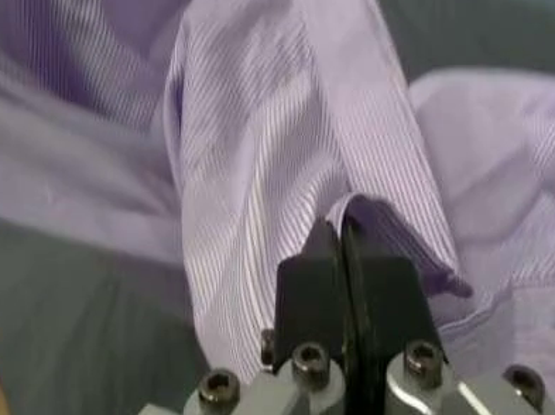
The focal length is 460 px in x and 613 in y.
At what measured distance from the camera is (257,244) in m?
0.169

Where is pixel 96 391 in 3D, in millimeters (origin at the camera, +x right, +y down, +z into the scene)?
(-144, 110, 362)

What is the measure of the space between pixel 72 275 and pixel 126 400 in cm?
12.7

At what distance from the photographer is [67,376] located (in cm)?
37.7

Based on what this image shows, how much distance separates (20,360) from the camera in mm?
401

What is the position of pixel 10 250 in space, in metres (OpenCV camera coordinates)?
(-0.272, 0.034, 0.474)

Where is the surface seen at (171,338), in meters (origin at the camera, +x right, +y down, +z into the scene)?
(-0.085, 0.079, 0.366)

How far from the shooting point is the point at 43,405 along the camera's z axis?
37.3cm

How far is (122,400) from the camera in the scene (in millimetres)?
351

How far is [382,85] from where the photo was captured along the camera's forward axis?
175mm

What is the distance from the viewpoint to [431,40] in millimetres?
500

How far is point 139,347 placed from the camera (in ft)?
1.215

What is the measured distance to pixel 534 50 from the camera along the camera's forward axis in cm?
45.8

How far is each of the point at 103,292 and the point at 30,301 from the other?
0.260 ft
